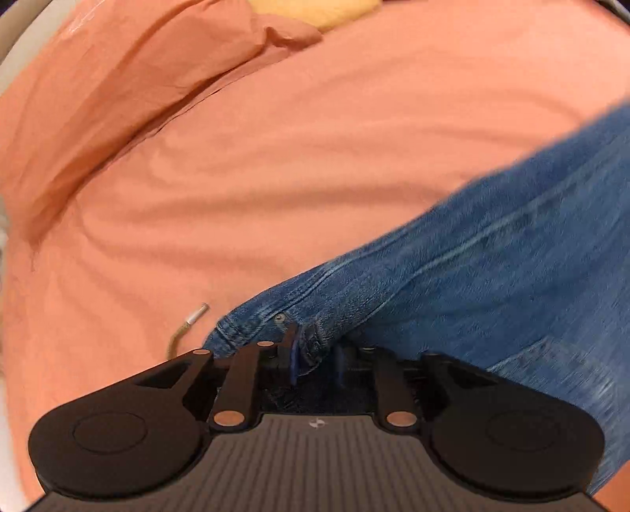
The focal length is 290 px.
range to the orange bed at (315,166)	23.9 centimetres
range to the spot at pixel (291,41)	33.9 centimetres
range to the spot at pixel (189,487)	3.8 centimetres
range to the spot at pixel (278,32)	33.4 centimetres
range to the spot at pixel (228,211)	25.0 centimetres
